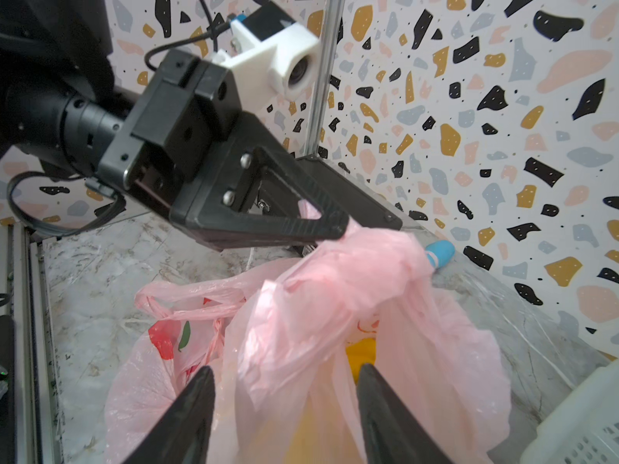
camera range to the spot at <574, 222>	46.5 cm
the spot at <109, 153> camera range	9.8 cm
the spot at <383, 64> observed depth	60.2 cm
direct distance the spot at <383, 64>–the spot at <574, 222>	45.2 cm
